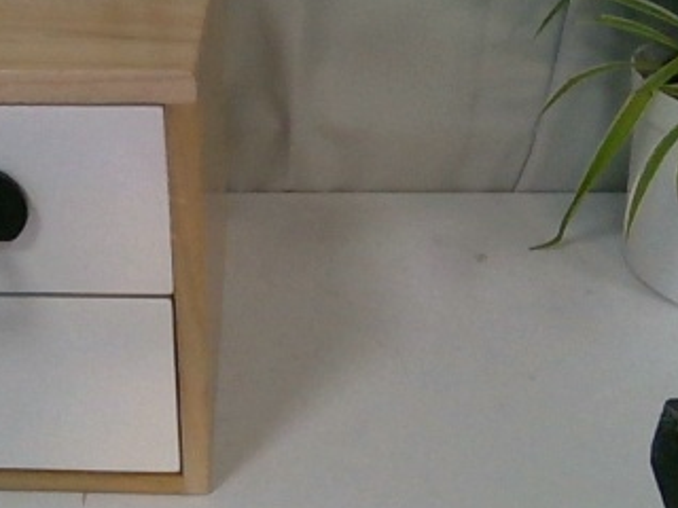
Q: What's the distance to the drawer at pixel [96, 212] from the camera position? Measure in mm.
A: roughly 301 mm
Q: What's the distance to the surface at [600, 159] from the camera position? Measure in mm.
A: roughly 537 mm
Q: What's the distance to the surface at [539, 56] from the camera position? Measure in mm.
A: roughly 595 mm
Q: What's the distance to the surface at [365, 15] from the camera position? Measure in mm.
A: roughly 571 mm
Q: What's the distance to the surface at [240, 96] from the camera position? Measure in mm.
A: roughly 586 mm
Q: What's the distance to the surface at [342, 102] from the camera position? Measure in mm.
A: roughly 603 mm
